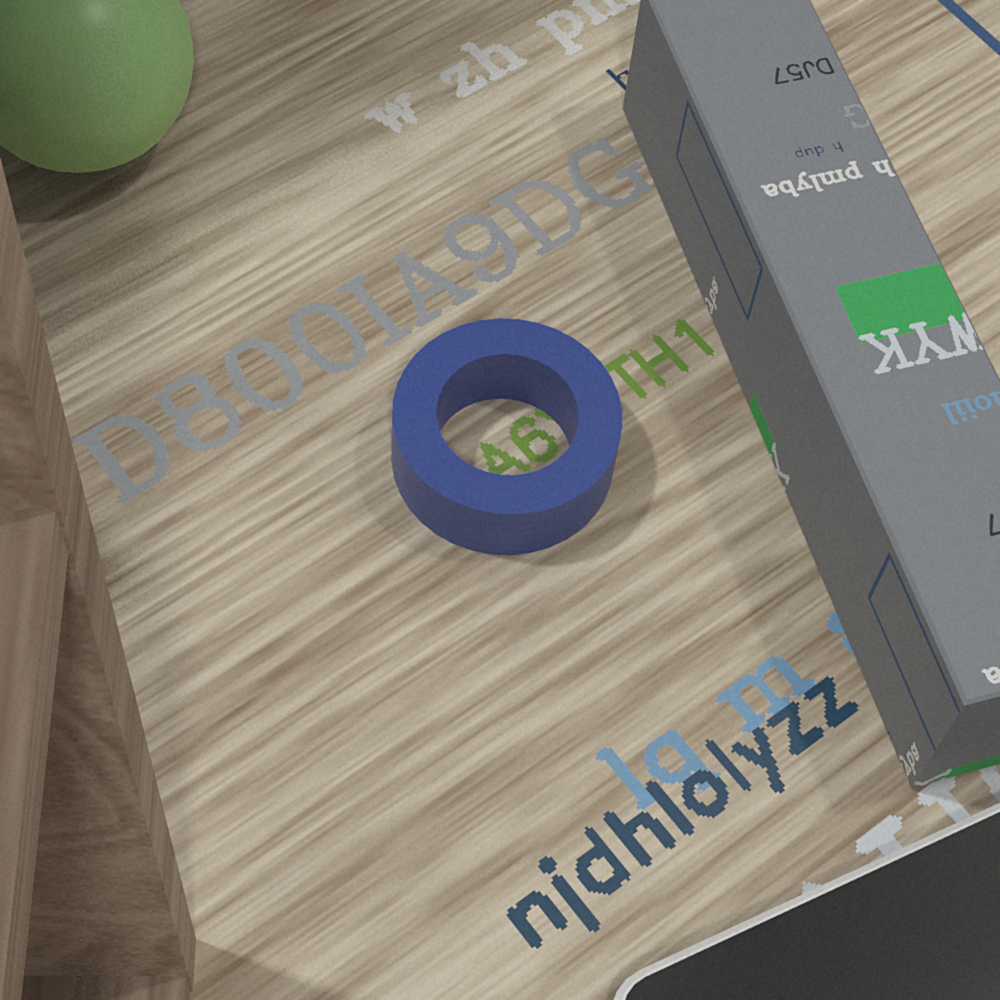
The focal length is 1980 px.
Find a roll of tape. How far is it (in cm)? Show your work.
Pixel: (523, 377)
Endpoints: (503, 554), (510, 319)
Span in pixels = sqrt((510 - 503)^2 + (554 - 319)^2) = 235 px
Physical span: about 5.5 cm
Depth = focal length * physical span / span in pixels = 1980 * 5.5 / 235 = 46.3 cm
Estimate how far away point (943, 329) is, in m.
0.430
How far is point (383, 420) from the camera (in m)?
0.464
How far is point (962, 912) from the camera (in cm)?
40.3
